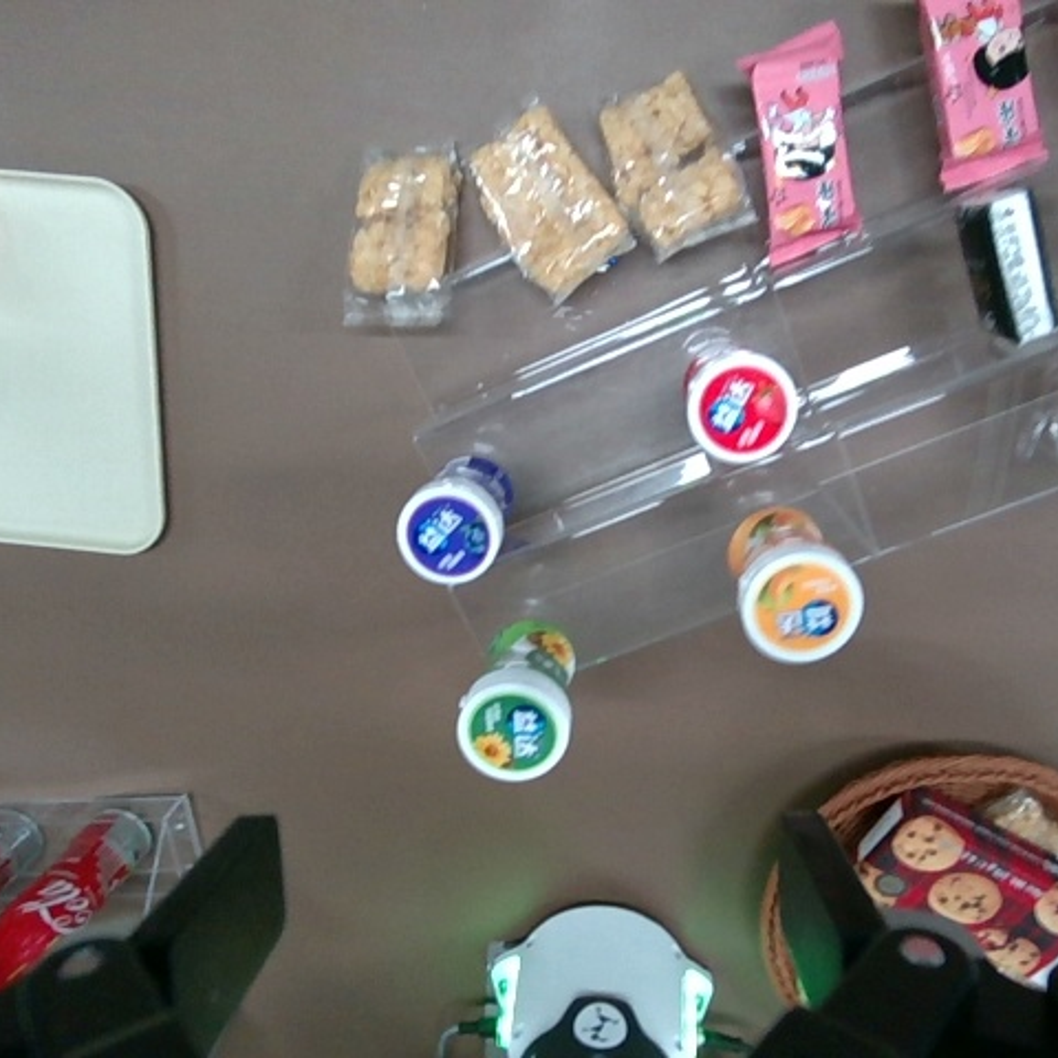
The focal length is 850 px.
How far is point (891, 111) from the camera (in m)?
0.536
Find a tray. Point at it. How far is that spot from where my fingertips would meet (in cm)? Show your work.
Where the fingertips would meet: pixel (538, 822), depth ≈ 15.5 cm
Tray: pixel (31, 439), depth ≈ 62.8 cm
Forward = object depth - fingertip depth = 62.8 - 15.5 = 47.3 cm
Right of the fingertips ≈ -40.8 cm
Down from the fingertips ≈ -12.1 cm
Total distance = √(forward² + right² + down²) = √(47.3² + (-40.8)² + (-12.1)²) = 63.6 cm
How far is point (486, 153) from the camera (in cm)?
54.0
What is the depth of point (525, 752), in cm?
42.0
